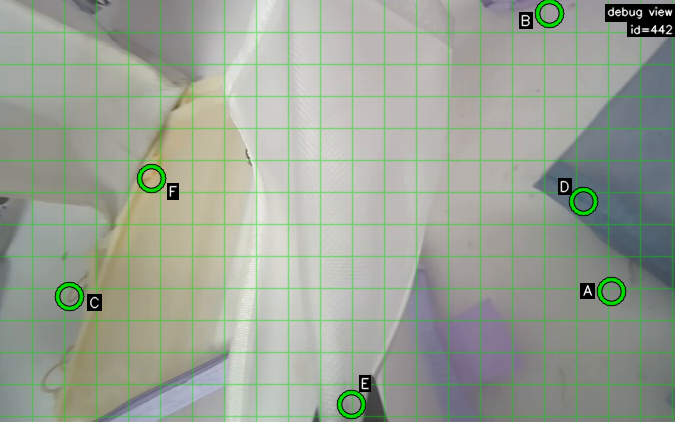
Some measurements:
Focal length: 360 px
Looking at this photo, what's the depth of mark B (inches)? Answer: 5.8 inches.
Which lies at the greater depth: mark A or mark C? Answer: Mark C.
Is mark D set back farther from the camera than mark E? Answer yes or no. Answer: Yes.
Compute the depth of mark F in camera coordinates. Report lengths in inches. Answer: 11.6 inches.
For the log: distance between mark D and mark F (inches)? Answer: 11.6 inches.
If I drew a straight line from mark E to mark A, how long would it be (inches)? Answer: 3.5 inches.
